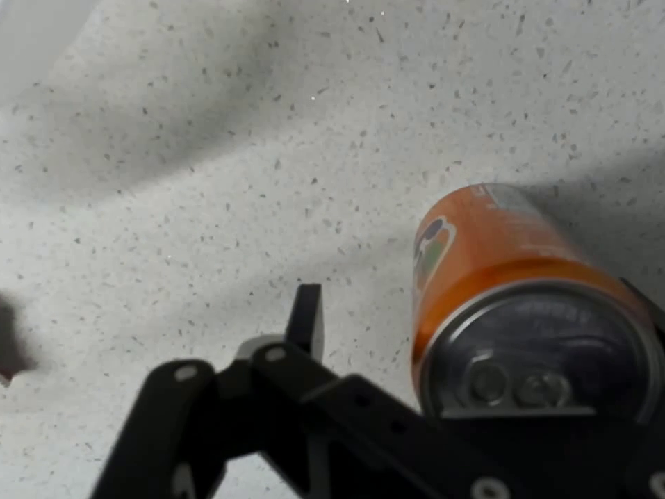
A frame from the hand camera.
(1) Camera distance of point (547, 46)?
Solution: about 19 cm
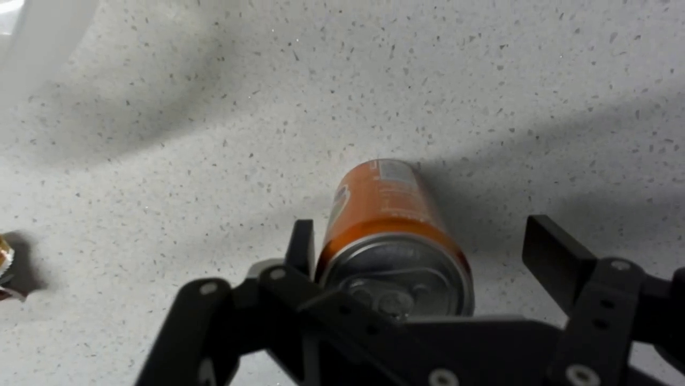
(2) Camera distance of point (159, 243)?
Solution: about 25 cm
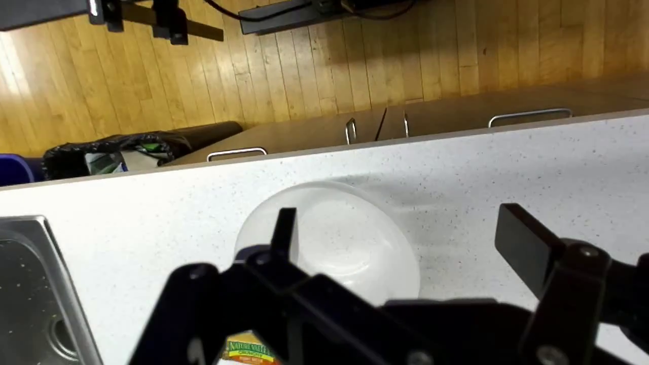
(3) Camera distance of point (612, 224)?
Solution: about 42 cm
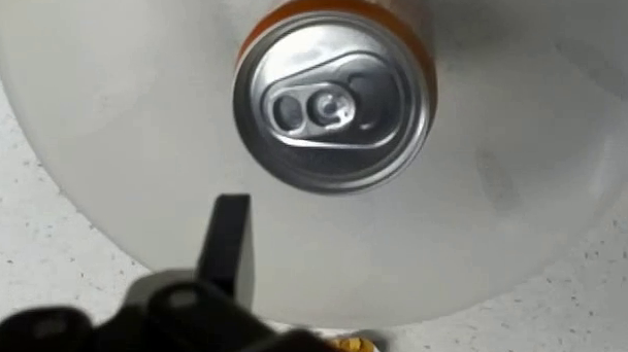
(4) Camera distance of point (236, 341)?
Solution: about 10 cm
